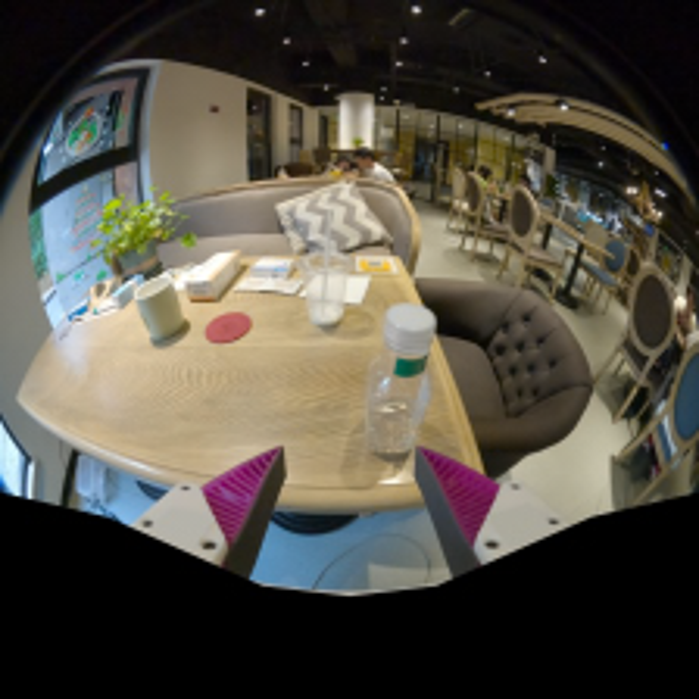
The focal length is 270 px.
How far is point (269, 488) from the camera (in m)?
0.117
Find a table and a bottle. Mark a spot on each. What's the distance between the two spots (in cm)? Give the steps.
Table: at (188, 391), depth ≈ 34.0 cm
Bottle: at (397, 388), depth ≈ 22.7 cm
Offset in the image plane ≈ 27.4 cm
Depth offset = 34.0 − 22.7 = 11.3 cm
Straight-line distance = √(offset in the image plane² + depth offset²) = √(27.4² + 11.3²) = 29.6 cm
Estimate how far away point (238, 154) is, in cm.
254.6
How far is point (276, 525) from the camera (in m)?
0.788
